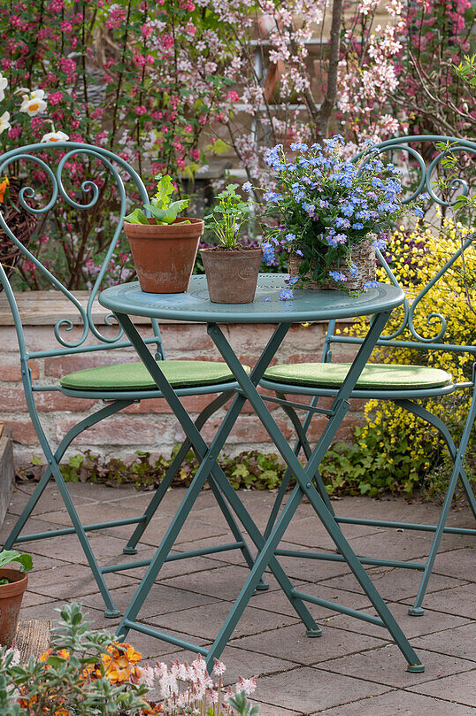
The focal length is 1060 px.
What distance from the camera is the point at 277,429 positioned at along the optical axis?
2.24 m

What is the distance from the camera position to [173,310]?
211 centimetres

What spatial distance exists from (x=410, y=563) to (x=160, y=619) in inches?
25.2

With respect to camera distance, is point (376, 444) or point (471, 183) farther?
point (471, 183)

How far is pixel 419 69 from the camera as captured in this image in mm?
5019

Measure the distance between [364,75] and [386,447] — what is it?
1762 mm

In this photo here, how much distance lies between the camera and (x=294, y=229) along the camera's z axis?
222 centimetres

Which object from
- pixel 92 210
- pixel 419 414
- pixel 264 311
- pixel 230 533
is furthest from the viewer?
pixel 92 210

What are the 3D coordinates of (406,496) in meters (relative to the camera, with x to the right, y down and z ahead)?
(0.54, 0.44, 3.45)

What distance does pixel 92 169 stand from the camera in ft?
14.9

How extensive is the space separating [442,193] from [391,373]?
78 centimetres

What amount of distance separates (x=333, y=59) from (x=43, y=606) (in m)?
2.76

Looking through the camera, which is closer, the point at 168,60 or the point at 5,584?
the point at 5,584

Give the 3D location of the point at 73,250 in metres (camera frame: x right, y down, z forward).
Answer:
(-0.70, -0.45, 4.48)

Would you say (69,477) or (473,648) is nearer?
(473,648)

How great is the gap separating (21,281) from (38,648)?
2.60m

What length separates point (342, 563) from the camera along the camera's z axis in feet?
9.74

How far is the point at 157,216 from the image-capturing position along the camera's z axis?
2270mm

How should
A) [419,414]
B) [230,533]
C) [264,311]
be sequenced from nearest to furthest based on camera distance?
[264,311], [419,414], [230,533]

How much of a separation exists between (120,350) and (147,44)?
63.2 inches

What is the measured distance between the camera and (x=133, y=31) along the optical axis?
4346mm

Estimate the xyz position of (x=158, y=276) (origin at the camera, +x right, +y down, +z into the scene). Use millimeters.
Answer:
(-173, -177, 2307)

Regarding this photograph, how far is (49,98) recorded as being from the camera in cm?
410
